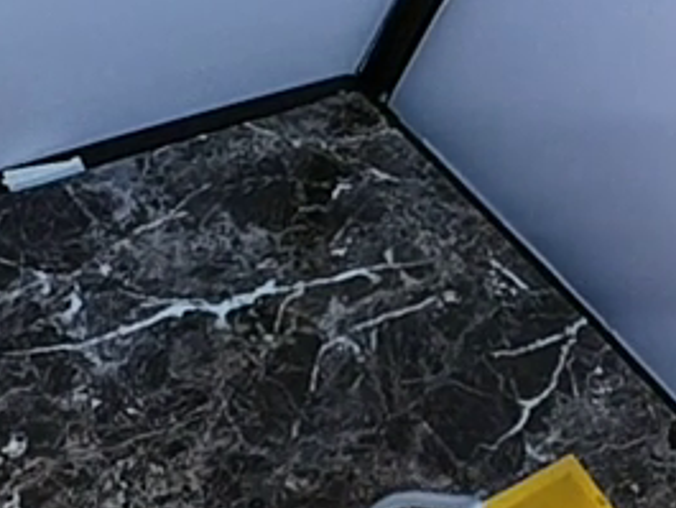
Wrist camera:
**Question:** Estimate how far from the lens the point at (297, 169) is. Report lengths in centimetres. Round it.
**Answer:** 70 centimetres from the camera.

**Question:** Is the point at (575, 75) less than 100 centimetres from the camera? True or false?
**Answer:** true

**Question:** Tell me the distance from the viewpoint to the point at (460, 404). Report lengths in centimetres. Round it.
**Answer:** It's about 60 centimetres away.

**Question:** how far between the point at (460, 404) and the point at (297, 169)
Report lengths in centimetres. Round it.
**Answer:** Looks like 23 centimetres.

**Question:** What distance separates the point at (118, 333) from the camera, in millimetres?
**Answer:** The point at (118, 333) sits about 531 millimetres away.

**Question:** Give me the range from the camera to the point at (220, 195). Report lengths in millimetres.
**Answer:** Roughly 646 millimetres from the viewpoint.

